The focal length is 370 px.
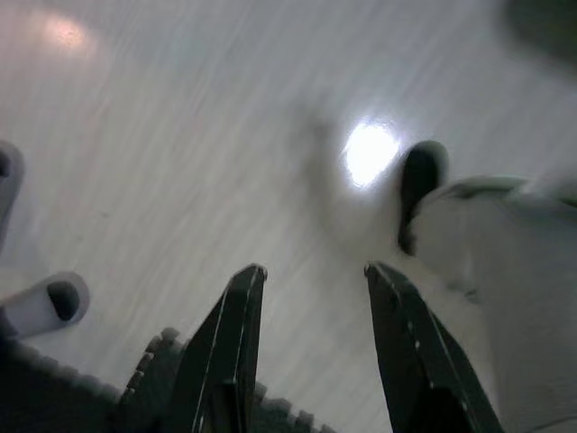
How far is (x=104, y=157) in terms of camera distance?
69.7 cm

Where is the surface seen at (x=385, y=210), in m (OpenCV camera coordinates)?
(0.163, -0.006, 0.636)

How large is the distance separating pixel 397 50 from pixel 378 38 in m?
0.036

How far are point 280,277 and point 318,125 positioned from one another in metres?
0.282

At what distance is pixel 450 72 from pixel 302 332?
1.682ft

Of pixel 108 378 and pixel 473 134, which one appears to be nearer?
pixel 473 134

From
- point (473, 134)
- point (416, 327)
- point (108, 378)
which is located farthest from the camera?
point (108, 378)

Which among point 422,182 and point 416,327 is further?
point 422,182

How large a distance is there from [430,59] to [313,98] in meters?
0.195

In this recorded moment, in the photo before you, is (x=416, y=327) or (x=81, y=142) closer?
(x=416, y=327)

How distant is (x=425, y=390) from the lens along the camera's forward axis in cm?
6.8

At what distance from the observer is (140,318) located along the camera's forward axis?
73.3 cm

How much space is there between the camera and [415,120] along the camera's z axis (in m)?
0.596

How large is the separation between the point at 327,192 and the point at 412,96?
8.24 inches

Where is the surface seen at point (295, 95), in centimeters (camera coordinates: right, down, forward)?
(0.6, -20.3, 62.4)

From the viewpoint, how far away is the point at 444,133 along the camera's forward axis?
0.586m

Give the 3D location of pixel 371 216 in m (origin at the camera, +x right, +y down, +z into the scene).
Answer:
(0.140, 0.005, 0.642)

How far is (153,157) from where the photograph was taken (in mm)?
680

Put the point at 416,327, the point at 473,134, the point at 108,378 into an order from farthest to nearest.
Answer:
the point at 108,378, the point at 473,134, the point at 416,327

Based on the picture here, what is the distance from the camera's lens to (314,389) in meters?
0.709

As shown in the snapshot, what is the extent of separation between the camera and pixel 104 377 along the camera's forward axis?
782 mm

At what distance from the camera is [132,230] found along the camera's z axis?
28.14 inches

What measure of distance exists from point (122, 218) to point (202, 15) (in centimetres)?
40.2
